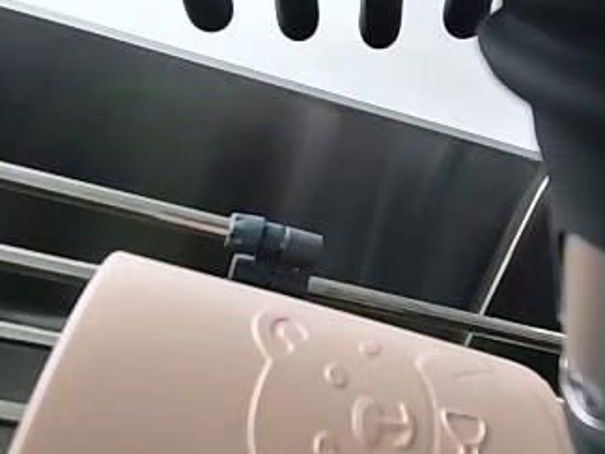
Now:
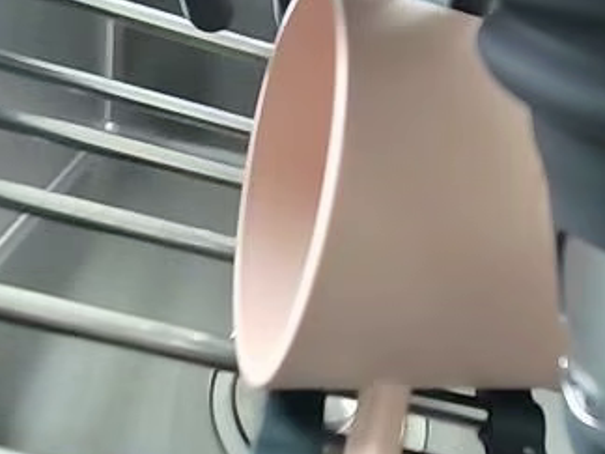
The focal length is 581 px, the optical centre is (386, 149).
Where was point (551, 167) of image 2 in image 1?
on the gripper
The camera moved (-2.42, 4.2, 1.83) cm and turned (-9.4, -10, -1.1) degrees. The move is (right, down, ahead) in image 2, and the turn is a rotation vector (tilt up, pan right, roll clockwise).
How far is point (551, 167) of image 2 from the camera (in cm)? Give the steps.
In image 1: it moves with the camera, so can't triangulate
Estimated depth ≈ 5.9 cm
